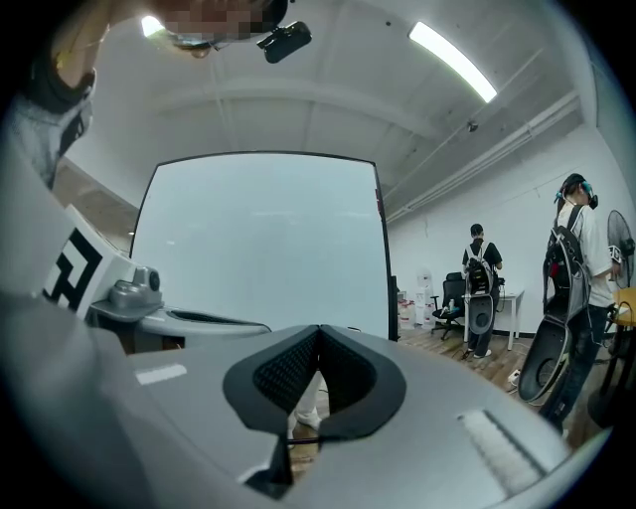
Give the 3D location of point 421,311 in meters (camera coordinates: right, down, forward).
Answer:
(2.434, 1.445, 3.067)

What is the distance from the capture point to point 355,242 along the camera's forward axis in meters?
0.639

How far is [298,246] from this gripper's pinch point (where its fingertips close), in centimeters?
50.8

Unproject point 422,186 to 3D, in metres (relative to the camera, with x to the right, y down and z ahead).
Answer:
(2.586, -1.649, 3.191)

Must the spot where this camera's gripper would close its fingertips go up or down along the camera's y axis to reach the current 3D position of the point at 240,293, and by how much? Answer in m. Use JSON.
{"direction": "down", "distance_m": 0.111}

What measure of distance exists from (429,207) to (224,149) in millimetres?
5437

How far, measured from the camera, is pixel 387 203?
14.795 feet

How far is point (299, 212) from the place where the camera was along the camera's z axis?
62.8 cm

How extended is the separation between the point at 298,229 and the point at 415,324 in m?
3.964

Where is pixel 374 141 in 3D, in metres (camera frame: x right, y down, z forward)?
(1.175, -2.409, 2.755)

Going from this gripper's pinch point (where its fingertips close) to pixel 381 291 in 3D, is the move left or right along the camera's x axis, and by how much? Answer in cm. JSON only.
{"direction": "right", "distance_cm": 27.1}

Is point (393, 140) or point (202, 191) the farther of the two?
point (393, 140)

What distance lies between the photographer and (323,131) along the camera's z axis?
8.634 ft

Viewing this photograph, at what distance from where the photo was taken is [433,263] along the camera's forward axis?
3131 millimetres

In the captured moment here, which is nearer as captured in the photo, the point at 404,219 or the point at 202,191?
the point at 202,191

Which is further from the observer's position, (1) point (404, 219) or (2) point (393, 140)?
(1) point (404, 219)

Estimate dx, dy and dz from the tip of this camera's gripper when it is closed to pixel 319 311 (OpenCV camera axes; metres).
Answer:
(0.003, 0.183, 0.459)

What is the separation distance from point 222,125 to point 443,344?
587.0cm

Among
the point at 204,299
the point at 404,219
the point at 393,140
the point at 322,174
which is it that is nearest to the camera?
the point at 204,299

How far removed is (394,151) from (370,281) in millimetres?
3687

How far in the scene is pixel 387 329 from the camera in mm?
588

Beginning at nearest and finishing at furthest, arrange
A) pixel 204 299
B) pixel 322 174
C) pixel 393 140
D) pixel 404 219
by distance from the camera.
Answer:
pixel 204 299 → pixel 322 174 → pixel 393 140 → pixel 404 219

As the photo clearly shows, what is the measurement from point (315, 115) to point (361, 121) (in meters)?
0.893

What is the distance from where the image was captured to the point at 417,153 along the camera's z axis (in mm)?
2814

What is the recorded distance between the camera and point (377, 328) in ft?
1.911

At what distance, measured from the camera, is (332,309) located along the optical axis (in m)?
0.574

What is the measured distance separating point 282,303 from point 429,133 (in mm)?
3716
